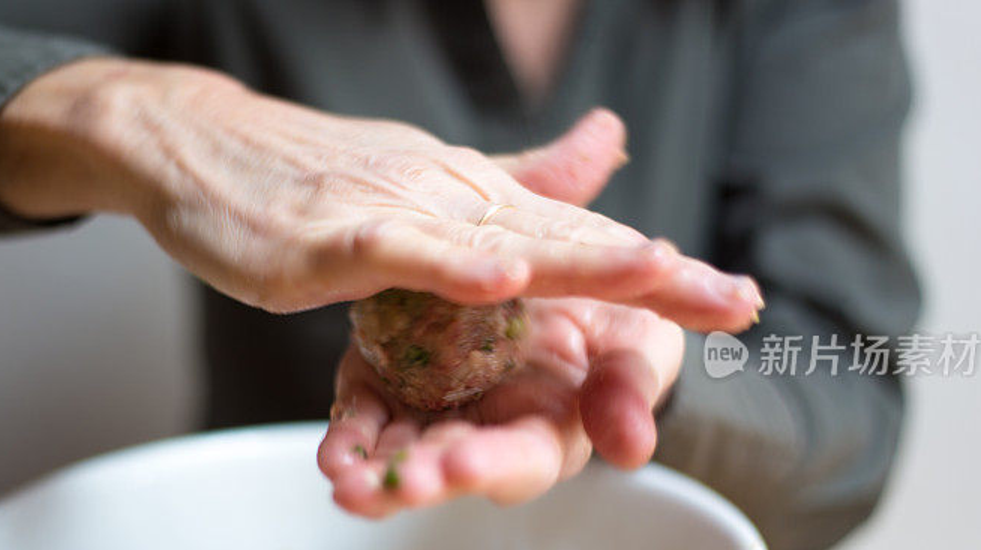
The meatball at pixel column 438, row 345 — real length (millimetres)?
43
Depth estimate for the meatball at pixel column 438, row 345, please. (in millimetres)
388
